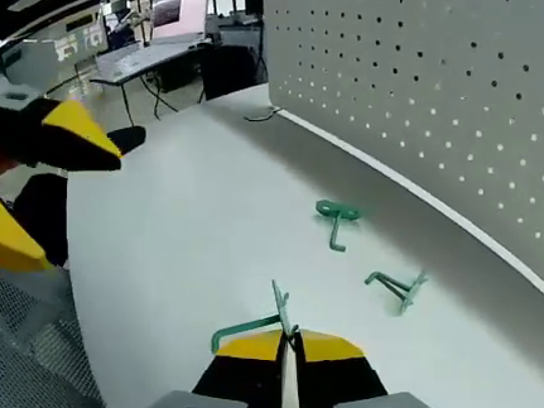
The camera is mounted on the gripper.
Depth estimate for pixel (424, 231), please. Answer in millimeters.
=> 237
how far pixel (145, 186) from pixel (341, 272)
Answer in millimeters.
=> 264
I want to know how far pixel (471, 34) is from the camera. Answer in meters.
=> 0.140
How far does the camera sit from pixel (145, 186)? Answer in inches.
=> 12.8
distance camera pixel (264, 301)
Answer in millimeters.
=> 202
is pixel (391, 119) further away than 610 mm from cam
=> No
